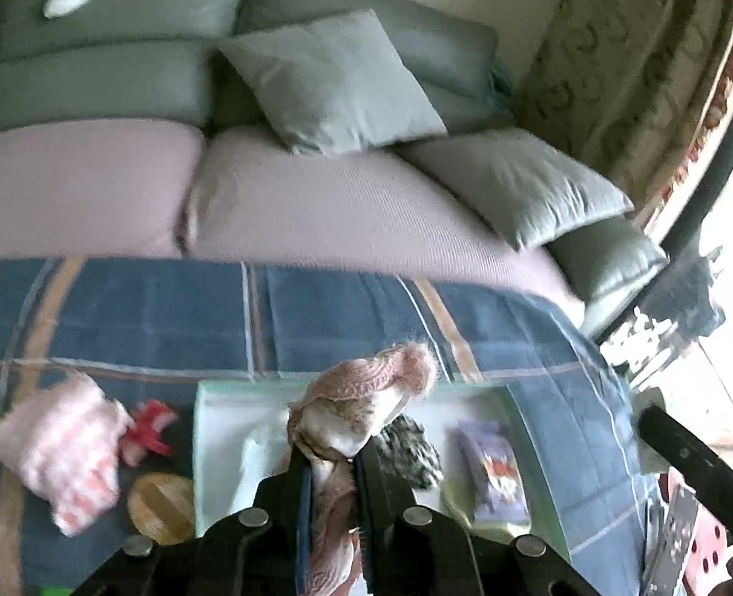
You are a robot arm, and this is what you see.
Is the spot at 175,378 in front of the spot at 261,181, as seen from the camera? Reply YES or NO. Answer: YES
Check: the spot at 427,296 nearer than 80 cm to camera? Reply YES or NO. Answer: YES
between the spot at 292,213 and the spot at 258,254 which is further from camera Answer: The spot at 292,213, I'd say.
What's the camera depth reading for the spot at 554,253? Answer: Approximately 76 cm.
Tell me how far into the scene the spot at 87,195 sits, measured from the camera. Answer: That's 41 cm.
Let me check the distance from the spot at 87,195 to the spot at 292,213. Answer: Approximately 31 cm.
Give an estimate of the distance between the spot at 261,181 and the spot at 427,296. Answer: 31 cm or so.
